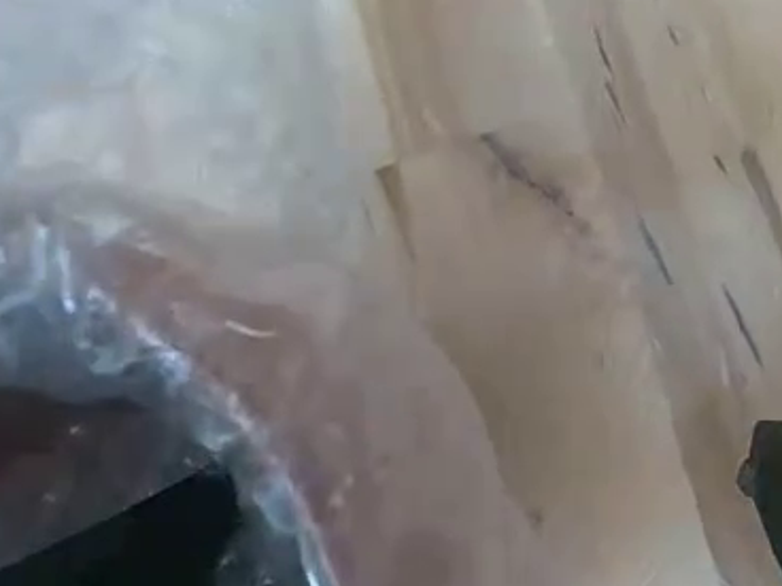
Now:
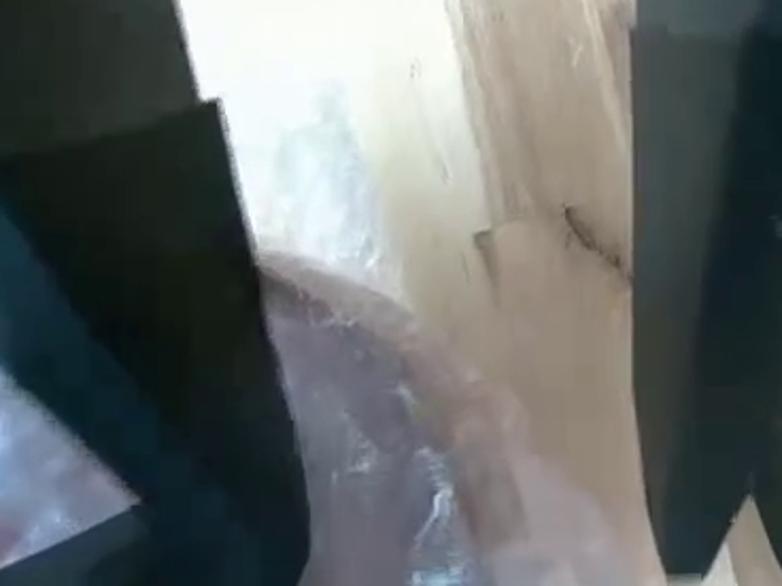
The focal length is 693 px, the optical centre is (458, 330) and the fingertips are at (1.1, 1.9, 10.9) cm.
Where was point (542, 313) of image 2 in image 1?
[468, 259]
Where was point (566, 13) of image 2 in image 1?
out of view
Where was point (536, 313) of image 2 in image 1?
[458, 264]
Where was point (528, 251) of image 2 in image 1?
[442, 185]
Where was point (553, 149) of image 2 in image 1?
[466, 63]
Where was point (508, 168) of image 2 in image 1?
[412, 89]
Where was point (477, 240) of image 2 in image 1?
[380, 179]
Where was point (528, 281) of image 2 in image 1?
[444, 220]
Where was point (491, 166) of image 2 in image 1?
[392, 88]
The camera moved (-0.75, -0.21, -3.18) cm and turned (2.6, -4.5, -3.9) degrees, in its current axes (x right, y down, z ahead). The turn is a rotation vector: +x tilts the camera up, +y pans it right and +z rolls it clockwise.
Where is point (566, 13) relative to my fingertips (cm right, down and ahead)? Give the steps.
Same point in image 1: out of view, so can't triangulate
Estimated depth ≈ 17.4 cm
Right of the camera = (x − centre x) × depth ÷ focal length = (566 − 458) × 17.4 ÷ 693 = 2.7 cm
Down from the camera = (y − centre y) × depth ÷ focal length = (13 − 330) × 17.4 ÷ 693 = -8.0 cm
Offset = (right, down, depth) − fingertips = (2.7, -8.0, 17.4) − (1.1, 1.9, 10.9) = (1.6, -9.9, 6.5) cm
Between the fingers? no
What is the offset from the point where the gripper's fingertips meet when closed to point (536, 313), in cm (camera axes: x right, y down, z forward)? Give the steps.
Same point in image 1: (458, 264)
Lens distortion: small
Without the rotation = (458, 264) rotated by (-2.6, 4.5, 3.9) degrees = (516, 297)
Shift in x = 516 − 536 = -20 px
Pixels from centre = 516 − 458 = 58 px
Depth = (focal length × move right − pixels from centre × move ahead) ÷ shift = (693 × (-0.75) − 58 × (-3.18)) ÷ (-20) = (-519.75 − (-184.44)) ÷ (-20) = -335.31 ÷ (-20) = 16.8 cm
Right of the camera = (x − centre x) × depth ÷ focal length = (536 − 458) × 16.8 ÷ 693 = 1.9 cm
Down from the camera = (y − centre y) × depth ÷ focal length = (313 − 330) × 16.8 ÷ 693 = -0.4 cm
Offset = (right, down, depth) − fingertips = (1.9, -0.4, 16.8) − (1.1, 1.9, 10.9) = (0.8, -2.3, 5.9) cm
Between the fingers? no
